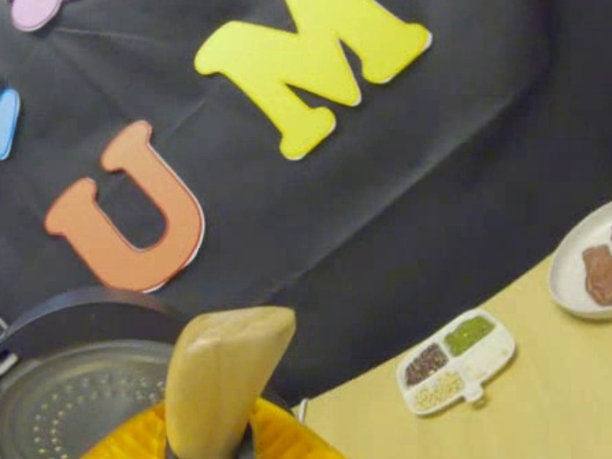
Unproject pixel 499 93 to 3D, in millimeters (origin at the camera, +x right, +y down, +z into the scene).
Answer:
(341, -251, 666)

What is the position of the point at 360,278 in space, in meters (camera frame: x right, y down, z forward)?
(0.093, 0.092, 0.731)

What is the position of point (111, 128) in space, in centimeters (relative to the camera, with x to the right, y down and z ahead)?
(-34.6, -21.2, 72.6)

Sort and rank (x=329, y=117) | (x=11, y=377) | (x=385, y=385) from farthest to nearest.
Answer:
(x=329, y=117) → (x=385, y=385) → (x=11, y=377)

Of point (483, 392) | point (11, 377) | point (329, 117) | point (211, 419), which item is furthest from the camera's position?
point (329, 117)

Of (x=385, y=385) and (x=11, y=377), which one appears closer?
(x=11, y=377)

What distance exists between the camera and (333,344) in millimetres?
733

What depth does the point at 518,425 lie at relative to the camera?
38.5 cm

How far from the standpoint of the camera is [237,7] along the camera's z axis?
27.84 inches

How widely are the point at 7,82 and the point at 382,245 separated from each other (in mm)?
811

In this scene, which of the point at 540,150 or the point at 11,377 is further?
the point at 540,150

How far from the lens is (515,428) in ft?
1.26

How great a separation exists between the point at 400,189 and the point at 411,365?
312 millimetres

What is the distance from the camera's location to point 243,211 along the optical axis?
74.2cm

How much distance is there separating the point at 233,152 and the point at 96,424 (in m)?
0.58

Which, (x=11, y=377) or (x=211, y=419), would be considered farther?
(x=11, y=377)

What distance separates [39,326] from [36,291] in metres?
0.62

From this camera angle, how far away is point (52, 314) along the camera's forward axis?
21.5 cm

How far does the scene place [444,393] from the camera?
1.662ft

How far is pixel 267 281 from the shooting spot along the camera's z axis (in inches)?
28.79

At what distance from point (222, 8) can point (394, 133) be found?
1.317ft

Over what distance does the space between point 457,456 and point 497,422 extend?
59mm

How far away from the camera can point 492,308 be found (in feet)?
2.03
